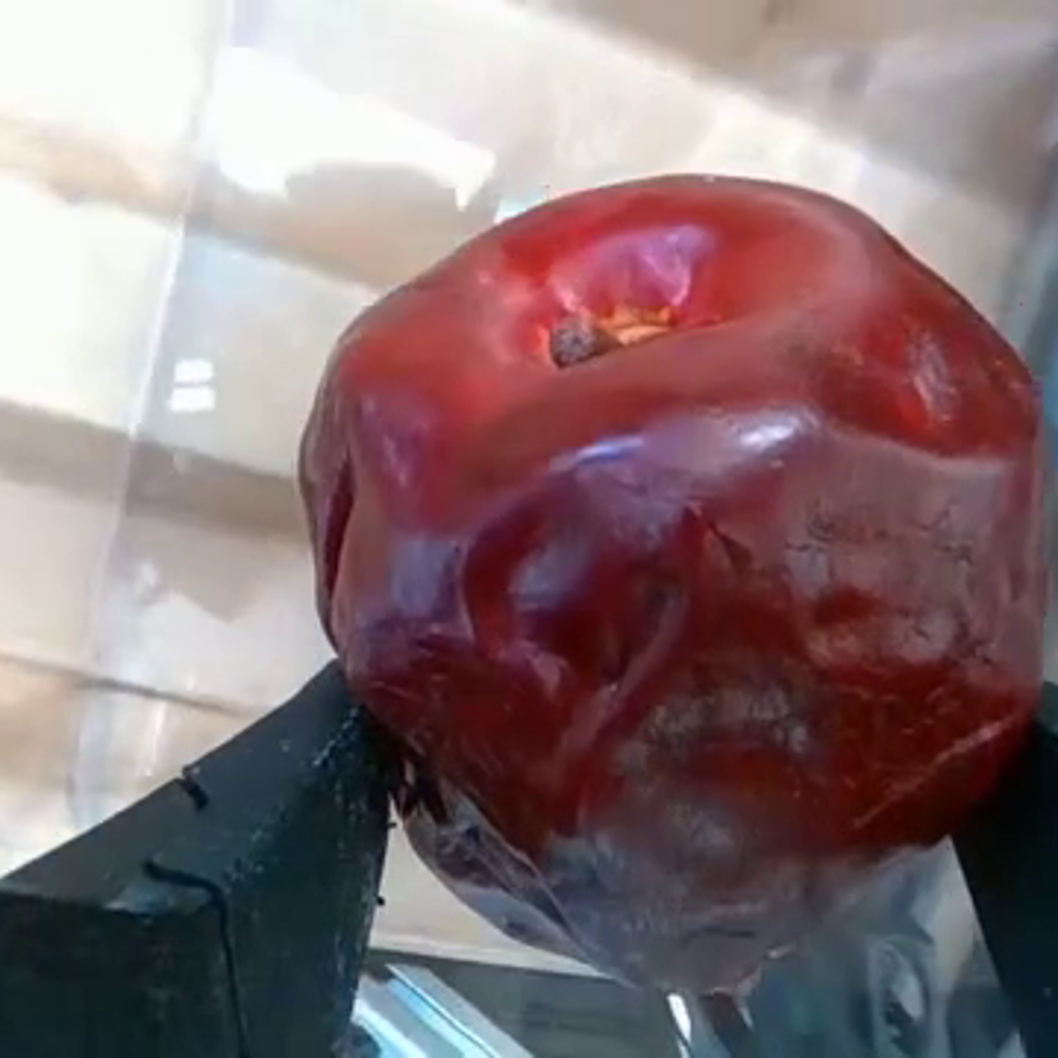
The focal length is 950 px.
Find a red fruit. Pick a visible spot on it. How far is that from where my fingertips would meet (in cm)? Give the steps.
Where the fingertips would meet: at (660, 696), depth ≈ 10.9 cm
Red fruit: at (683, 559), depth ≈ 6.3 cm
Ahead = object depth - fingertip depth = 6.3 - 10.9 = -4.6 cm
Right of the fingertips ≈ -0.3 cm
Down from the fingertips ≈ -1.7 cm
Total distance = √(ahead² + right² + down²) = √((-4.6)² + (-0.3)² + (-1.7)²) = 4.9 cm
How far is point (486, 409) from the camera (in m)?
0.069
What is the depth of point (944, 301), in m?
0.075
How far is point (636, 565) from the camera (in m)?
0.064
